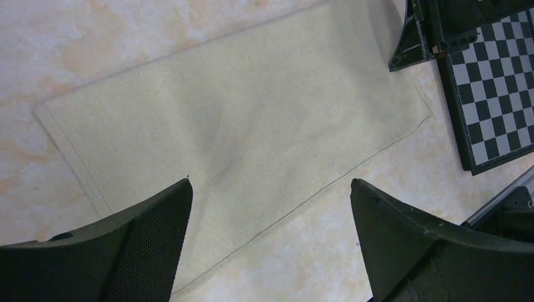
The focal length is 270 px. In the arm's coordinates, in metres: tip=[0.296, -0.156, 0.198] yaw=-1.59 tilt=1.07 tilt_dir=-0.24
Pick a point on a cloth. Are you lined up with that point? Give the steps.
Cloth: pixel (254, 114)
Where the gripper would land if lowered vertically: (215, 190)
Error right in the picture: about 0.045 m
Error up in the picture: about 0.095 m
Picture right, in the arm's axes = (cos(yaw), sin(yaw)) = (cos(-1.59), sin(-1.59)) = (-0.019, -1.000)
Picture up, in the arm's axes = (-sin(yaw), cos(yaw)) = (1.000, -0.019)
Move = error right * picture right + error up * picture up = 0.045 * (-0.019, -1.000) + 0.095 * (1.000, -0.019) = (0.094, -0.047) m
Goal = tip + move = (0.296, -0.156) + (0.094, -0.047) = (0.390, -0.203) m
Distance to move = sqrt(0.094^2 + (-0.047)^2) = 0.105 m
Lined up (within 0.02 m)? 0.105 >= 0.02, so no
